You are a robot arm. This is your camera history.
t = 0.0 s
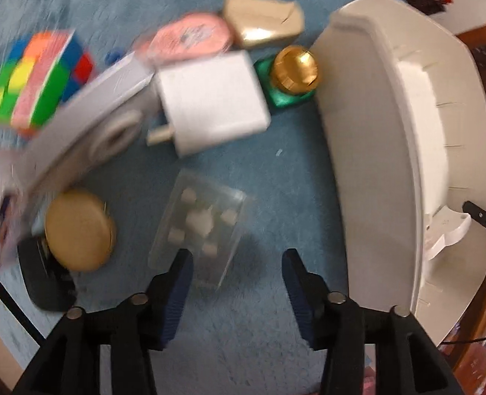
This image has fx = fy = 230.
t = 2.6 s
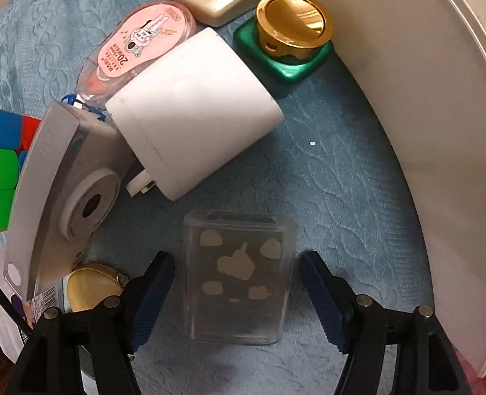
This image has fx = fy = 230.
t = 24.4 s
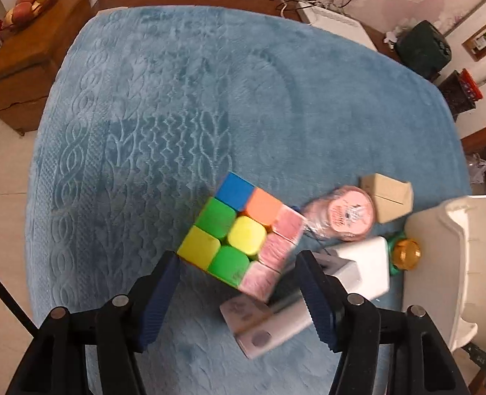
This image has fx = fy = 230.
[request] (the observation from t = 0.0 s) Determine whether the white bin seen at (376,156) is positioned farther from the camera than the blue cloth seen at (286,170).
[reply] No
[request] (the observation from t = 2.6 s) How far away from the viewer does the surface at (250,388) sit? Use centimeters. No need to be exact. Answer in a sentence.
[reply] The z-distance from the camera to the surface at (250,388) is 17cm.
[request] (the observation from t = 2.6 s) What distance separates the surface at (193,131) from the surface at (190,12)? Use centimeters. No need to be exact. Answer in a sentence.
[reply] The surface at (190,12) lies at a distance from the surface at (193,131) of about 11cm.
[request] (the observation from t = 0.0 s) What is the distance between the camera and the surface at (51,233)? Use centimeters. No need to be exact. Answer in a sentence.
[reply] The distance between the lens and the surface at (51,233) is 11cm.
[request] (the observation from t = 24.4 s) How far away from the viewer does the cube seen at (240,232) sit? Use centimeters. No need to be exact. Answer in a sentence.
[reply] The photo places the cube seen at (240,232) at a depth of 12cm.
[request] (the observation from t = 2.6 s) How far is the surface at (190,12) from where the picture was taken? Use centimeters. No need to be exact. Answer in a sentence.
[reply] The camera is separated from the surface at (190,12) by 12cm.
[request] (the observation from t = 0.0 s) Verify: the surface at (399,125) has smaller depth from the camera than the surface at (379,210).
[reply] Yes
